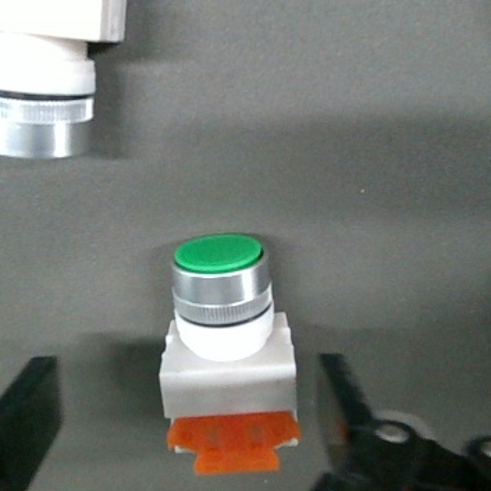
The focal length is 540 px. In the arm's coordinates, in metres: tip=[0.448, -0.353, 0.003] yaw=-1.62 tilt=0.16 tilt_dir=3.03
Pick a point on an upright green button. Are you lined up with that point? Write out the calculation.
Upright green button: at (221, 328)
Where the gripper would land: (190, 398)
Gap right in the picture: about 0.011 m
Gap up in the picture: about 0.031 m
Picture right, in the arm's axes = (cos(yaw), sin(yaw)) = (cos(-1.62), sin(-1.62)) = (-0.049, -0.999)
Picture up, in the arm's axes = (-sin(yaw), cos(yaw)) = (0.999, -0.049)
Move = gap right * picture right + gap up * picture up = 0.011 * (-0.049, -0.999) + 0.031 * (0.999, -0.049) = (0.030, -0.013) m
New position = tip + move = (0.448, -0.353) + (0.030, -0.013) = (0.478, -0.366) m
Length of the move = sqrt(0.030^2 + (-0.013)^2) = 0.033 m
Lined up (within 0.02 m)? 0.033 >= 0.02, so no
